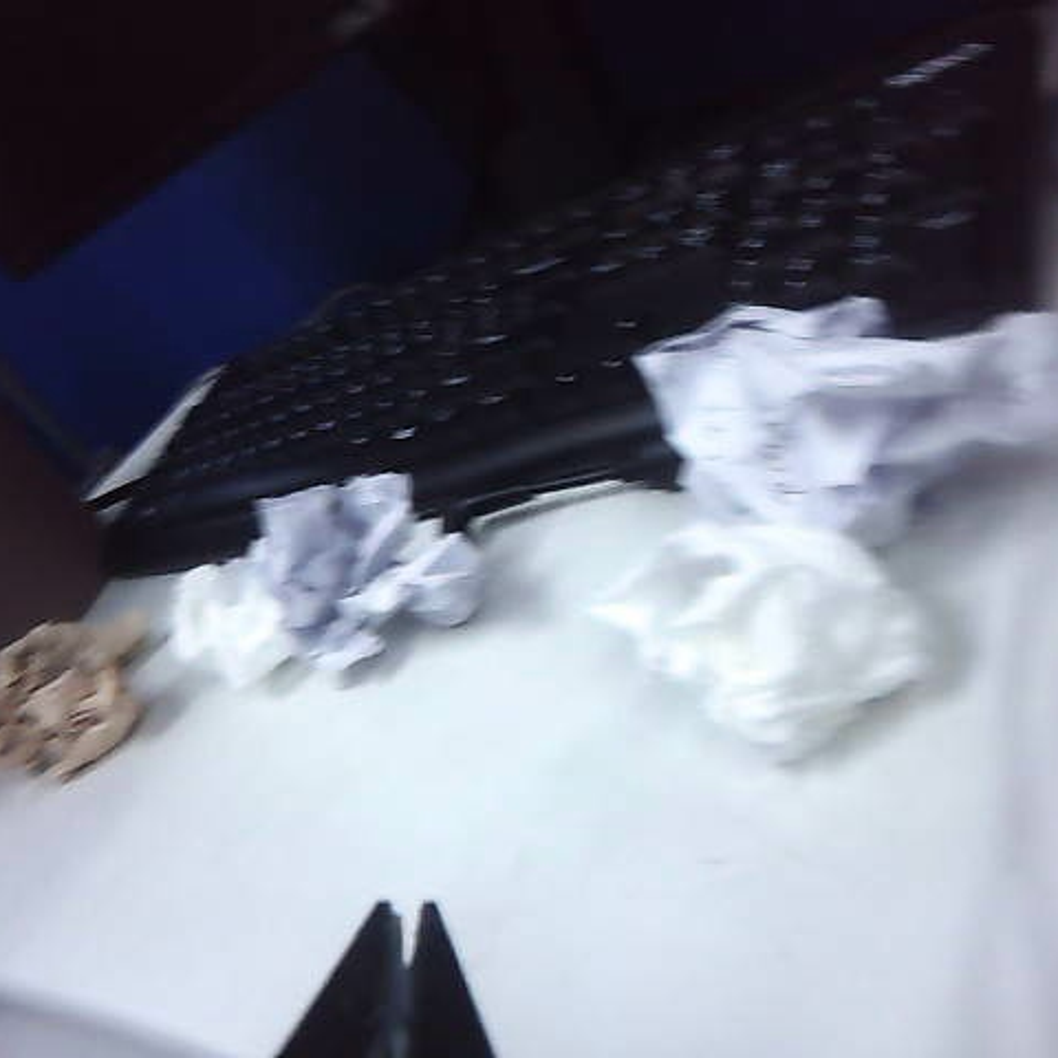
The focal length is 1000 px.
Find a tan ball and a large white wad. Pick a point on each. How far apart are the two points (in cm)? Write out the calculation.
Tan ball: pixel (45, 695), depth ≈ 36.7 cm
Large white wad: pixel (772, 629), depth ≈ 18.2 cm
Gap across the image ≈ 21.9 cm
Depth gap = 36.7 - 18.2 = 18.5 cm
Straight-line distance = sqrt(gap across the image^2 + depth gap^2) = sqrt(21.9^2 + 18.5^2) = 28.7 cm
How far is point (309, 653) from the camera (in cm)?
30.6
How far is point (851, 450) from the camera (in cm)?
19.9
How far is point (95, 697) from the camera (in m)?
0.362
